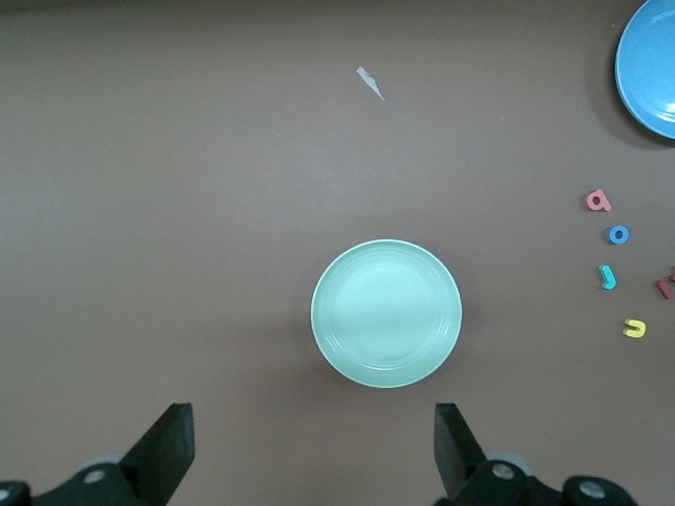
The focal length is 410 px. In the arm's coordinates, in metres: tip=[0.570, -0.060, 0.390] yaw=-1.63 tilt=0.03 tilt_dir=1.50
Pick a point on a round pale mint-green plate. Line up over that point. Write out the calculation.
Round pale mint-green plate: pixel (385, 303)
Where the gripper would land: (343, 278)
Gap right in the picture ≈ 0.057 m
Gap up in the picture ≈ -0.035 m
Picture right, in the arm's axes = (cos(yaw), sin(yaw)) = (cos(-1.63), sin(-1.63)) = (-0.059, -0.998)
Picture up, in the arm's axes = (-sin(yaw), cos(yaw)) = (0.998, -0.059)
Move = gap right * picture right + gap up * picture up = 0.057 * (-0.059, -0.998) + (-0.035) * (0.998, -0.059) = (-0.038, -0.055) m
Goal = tip + move = (0.570, -0.060) + (-0.038, -0.055) = (0.532, -0.115) m
Distance to move = sqrt((-0.038)^2 + (-0.055)^2) = 0.067 m
Lined up to begin with (within 0.02 m)? 0.067 >= 0.02, so no
